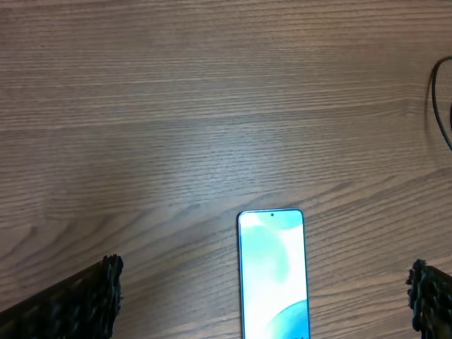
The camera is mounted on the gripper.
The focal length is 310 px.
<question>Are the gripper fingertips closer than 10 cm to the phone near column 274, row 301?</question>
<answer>no</answer>
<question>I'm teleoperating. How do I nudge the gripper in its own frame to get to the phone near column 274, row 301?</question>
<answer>right: 0.7 cm, down: 19.9 cm, forward: 16.2 cm</answer>
